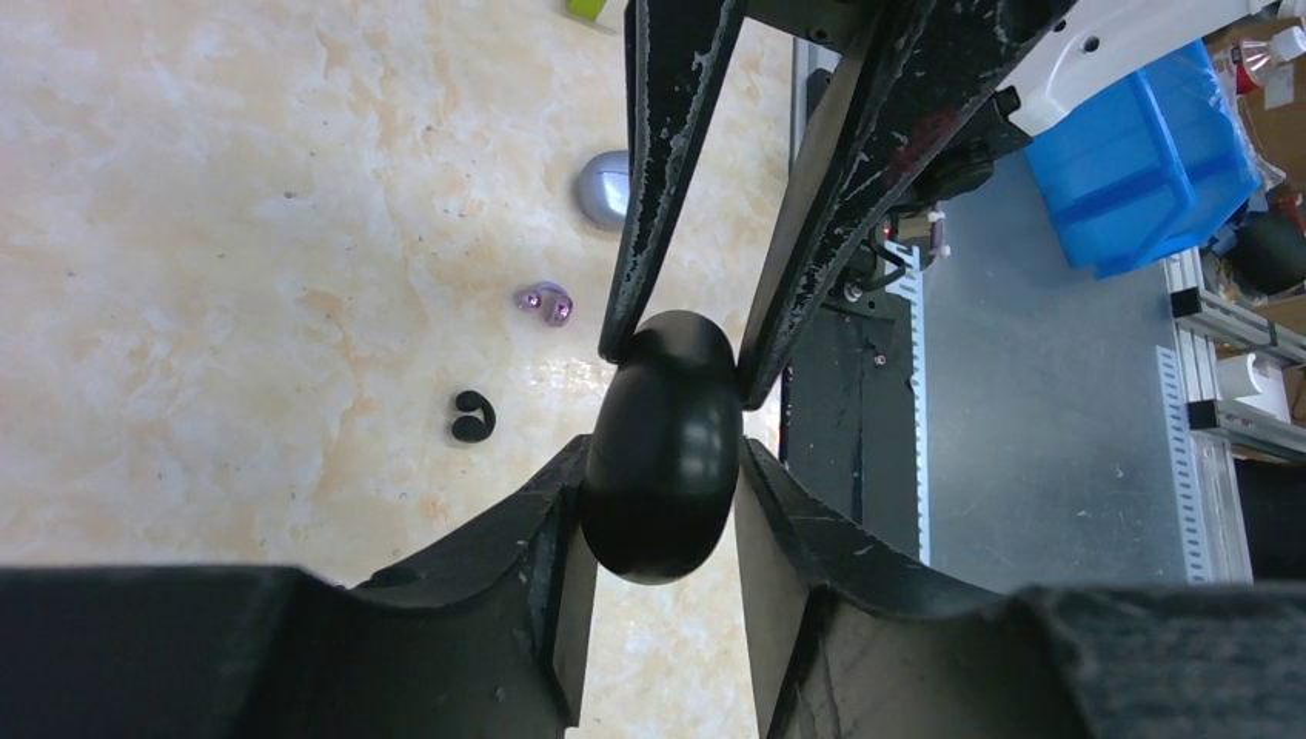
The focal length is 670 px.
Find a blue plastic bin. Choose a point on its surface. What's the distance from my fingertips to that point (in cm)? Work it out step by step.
Where the fingertips would meet: at (663, 456), depth ≈ 14.9 cm
Blue plastic bin: at (1145, 170), depth ≈ 55.4 cm
Ahead = object depth - fingertip depth = 55.4 - 14.9 = 40.5 cm
Right of the fingertips ≈ 40.5 cm
Down from the fingertips ≈ -18.7 cm
Total distance = √(ahead² + right² + down²) = √(40.5² + 40.5² + (-18.7)²) = 60.3 cm
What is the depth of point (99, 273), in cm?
28.3
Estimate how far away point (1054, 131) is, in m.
0.616
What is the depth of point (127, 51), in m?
0.307
